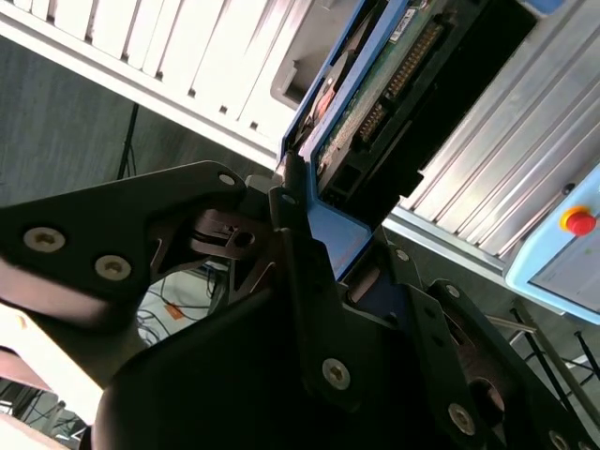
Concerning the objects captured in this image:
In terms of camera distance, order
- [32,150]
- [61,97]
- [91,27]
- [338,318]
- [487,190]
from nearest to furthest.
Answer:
[338,318]
[91,27]
[487,190]
[61,97]
[32,150]

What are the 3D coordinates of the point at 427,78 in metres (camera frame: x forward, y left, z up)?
(0.115, -0.040, 0.045)

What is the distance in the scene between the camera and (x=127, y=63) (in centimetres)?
41.3

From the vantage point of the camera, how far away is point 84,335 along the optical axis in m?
0.07

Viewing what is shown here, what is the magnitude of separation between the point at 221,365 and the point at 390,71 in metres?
0.10

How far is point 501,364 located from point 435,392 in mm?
37

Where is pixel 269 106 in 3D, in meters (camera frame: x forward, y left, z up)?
(0.435, 0.034, 0.135)

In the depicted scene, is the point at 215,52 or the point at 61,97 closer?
the point at 215,52

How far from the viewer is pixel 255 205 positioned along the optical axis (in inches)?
4.59

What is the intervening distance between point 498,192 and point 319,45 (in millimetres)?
300

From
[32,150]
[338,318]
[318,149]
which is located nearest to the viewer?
[338,318]

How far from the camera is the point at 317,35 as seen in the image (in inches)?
15.34

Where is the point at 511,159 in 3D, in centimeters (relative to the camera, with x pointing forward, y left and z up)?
(46.5, -26.8, 7.9)

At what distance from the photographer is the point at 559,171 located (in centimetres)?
47.3

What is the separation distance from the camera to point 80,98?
3.988ft

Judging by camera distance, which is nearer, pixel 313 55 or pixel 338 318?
pixel 338 318

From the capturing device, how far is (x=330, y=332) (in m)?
0.08

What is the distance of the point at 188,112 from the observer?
443 millimetres

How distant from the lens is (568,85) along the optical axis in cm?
41.8

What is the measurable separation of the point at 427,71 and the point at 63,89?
1.41 metres

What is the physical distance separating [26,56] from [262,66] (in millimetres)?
1148

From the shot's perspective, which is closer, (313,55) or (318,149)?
(318,149)

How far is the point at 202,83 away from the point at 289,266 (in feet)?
1.28
